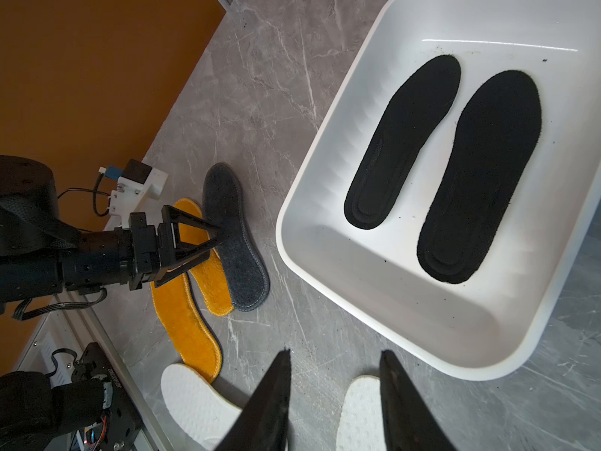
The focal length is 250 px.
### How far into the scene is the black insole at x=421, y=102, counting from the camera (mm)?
321 millimeters.

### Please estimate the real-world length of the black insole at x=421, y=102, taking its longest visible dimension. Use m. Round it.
0.24 meters.

